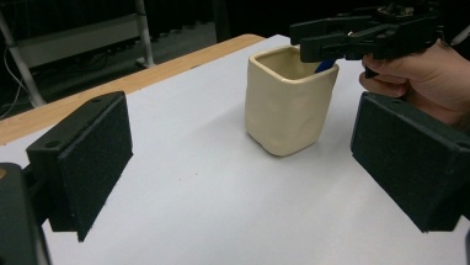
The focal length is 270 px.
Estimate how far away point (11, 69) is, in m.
1.54
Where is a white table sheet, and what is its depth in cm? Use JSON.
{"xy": [214, 203], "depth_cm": 27.7}
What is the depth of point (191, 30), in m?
2.67
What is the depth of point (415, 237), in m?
0.24
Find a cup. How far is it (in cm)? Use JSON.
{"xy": [288, 90], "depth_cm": 26.8}
